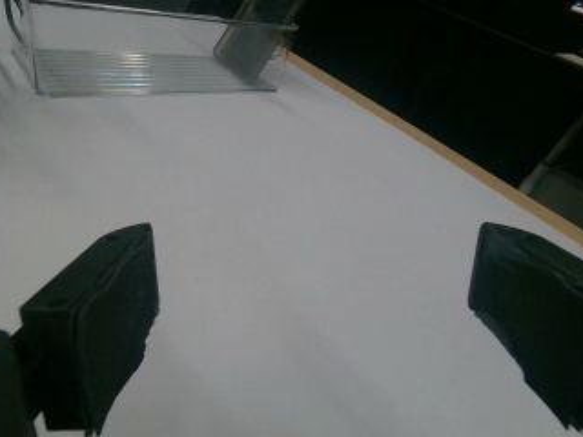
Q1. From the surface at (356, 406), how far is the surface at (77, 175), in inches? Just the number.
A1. 8.3

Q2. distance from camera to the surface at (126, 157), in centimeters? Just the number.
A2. 27.5

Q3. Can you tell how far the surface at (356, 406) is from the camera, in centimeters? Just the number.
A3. 18.3

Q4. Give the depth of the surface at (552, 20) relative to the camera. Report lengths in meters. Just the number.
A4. 1.668

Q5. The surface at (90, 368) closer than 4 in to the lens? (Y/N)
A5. Y

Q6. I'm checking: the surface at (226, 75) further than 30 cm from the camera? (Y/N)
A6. Y

